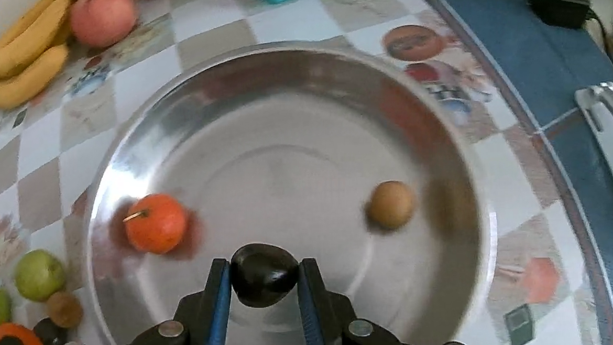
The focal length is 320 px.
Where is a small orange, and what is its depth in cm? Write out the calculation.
Pixel: (155, 229)
Edges: (151, 252), (160, 193)
Size in pixels = sqrt((160 - 151)^2 + (252 - 193)^2) = 60 px
Actual size ≈ 3.5 cm
Depth = focal length * actual size / size in pixels = 320 * 3.5 / 60 = 18.7 cm
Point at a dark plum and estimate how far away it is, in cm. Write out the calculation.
Pixel: (263, 275)
Edges: (264, 244), (264, 308)
Size in pixels = 308 - 244 = 64 px
Actual size ≈ 2.5 cm
Depth = focal length * actual size / size in pixels = 320 * 2.5 / 64 = 12.5 cm
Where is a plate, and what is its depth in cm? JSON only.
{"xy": [209, 87], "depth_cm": 20.5}
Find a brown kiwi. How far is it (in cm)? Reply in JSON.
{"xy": [391, 204], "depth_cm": 15.5}
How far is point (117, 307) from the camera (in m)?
0.167
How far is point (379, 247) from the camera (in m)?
0.168
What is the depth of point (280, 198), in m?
0.191
